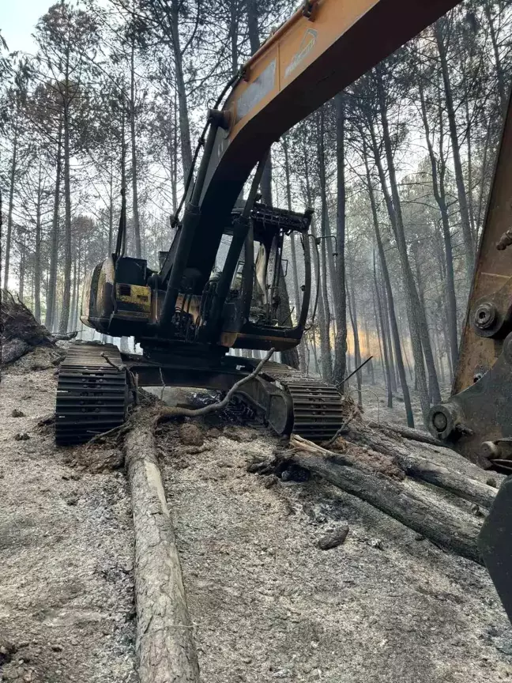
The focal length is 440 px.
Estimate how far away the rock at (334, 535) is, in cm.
319.1
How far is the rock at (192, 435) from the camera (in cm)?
518.4
